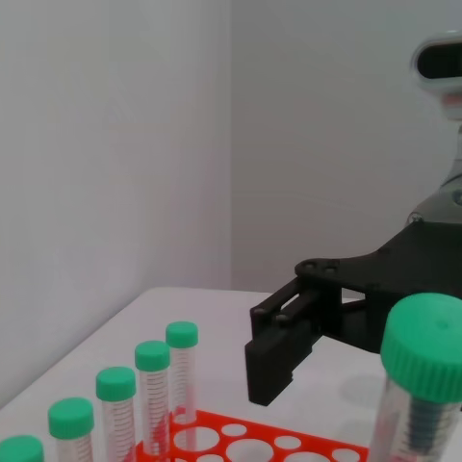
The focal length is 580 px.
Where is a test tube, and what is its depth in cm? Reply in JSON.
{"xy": [115, 384], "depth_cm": 30.3}
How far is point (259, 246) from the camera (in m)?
1.189
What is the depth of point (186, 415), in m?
0.377
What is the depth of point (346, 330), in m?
0.235
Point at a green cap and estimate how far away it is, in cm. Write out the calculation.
Position in the image: (70, 416)
Edges: (48, 418), (93, 418)
Size in the image = 93 − 48 = 45 px
Real size ≈ 2.0 cm
Distance from the camera = focal length × real size ÷ size in the image = 580 × 2.0 ÷ 45 = 25.8 cm
